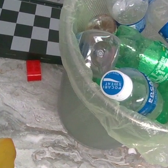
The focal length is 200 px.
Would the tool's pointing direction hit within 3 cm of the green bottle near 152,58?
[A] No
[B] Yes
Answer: A
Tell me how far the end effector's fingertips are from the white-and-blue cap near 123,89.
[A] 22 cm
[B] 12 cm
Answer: B
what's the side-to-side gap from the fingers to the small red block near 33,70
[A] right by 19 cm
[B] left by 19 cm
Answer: B
